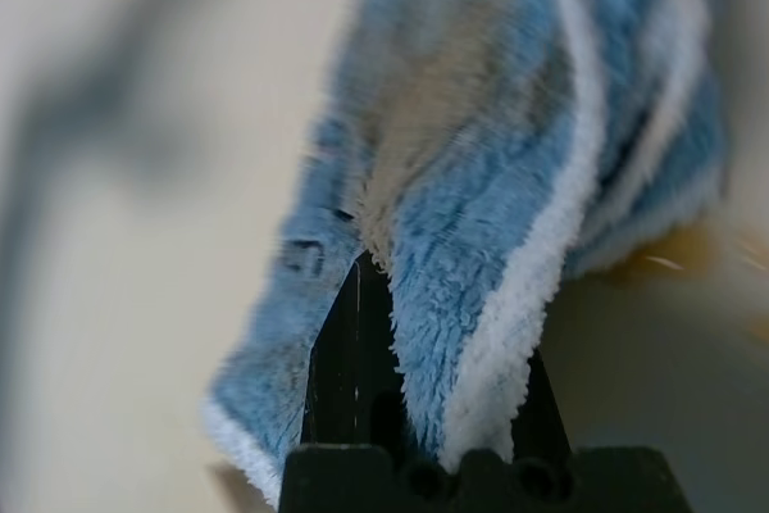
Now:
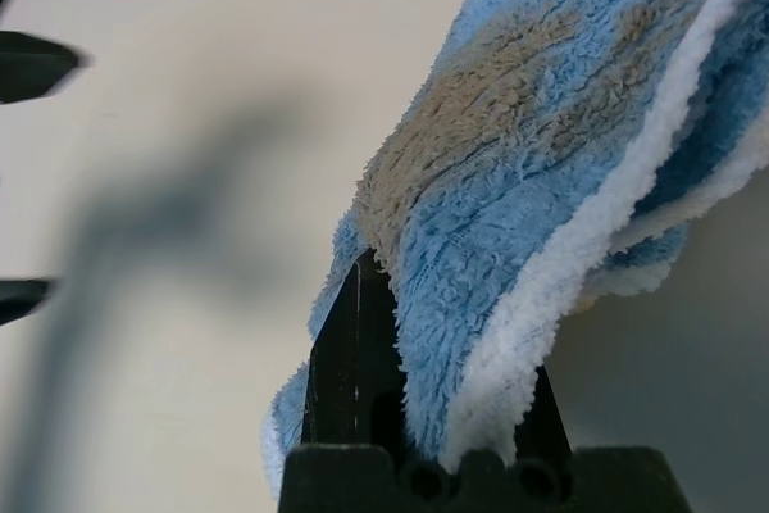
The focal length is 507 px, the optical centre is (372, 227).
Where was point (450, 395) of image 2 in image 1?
moved
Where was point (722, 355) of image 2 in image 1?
[657, 248]
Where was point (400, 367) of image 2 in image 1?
on the gripper
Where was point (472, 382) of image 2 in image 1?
moved
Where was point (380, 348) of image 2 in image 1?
on the gripper
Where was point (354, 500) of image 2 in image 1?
on the gripper
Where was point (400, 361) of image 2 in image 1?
on the gripper
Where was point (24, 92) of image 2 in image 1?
out of view
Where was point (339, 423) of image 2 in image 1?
on the gripper
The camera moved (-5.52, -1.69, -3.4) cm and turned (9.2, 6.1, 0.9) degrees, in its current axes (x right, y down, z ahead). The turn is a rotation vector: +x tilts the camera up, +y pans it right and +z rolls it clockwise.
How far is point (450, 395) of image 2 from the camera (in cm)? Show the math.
In image 1: it moved, so can't triangulate
Estimated depth ≈ 7.4 cm
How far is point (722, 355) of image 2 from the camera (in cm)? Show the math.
In image 1: (657, 248)
Lens distortion: small
Corrected for the turn = (657, 248) rotated by (-9.2, -6.1, -0.9) degrees = (595, 324)
Disparity in x = 595 - 722 = -127 px
Pixels from centre = 595 - 372 = 223 px
Depth = (focal length · move right - pixels from centre · move ahead) / disparity = (507 · (-5.52) - 223 · (-3.4)) / (-127) = (-2798.64 - (-758.2)) / (-127) = -2040.44 / (-127) = 16.1 cm
